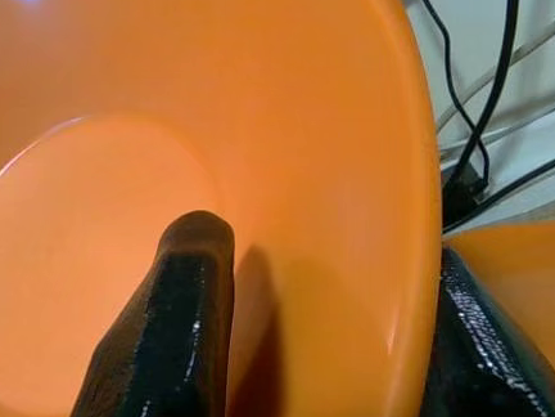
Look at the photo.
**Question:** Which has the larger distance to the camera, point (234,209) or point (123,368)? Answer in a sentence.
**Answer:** Point (234,209) lies farther out.

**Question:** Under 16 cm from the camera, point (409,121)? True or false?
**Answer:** True.

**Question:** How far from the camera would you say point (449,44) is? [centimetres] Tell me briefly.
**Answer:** 43.5 cm.

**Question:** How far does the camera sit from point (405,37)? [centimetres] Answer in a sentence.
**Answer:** I'd say 7.0 cm.

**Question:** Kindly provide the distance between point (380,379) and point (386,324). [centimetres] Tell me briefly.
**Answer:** 0.6 cm

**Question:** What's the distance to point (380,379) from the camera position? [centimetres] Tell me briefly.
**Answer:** About 6.3 cm from the camera.

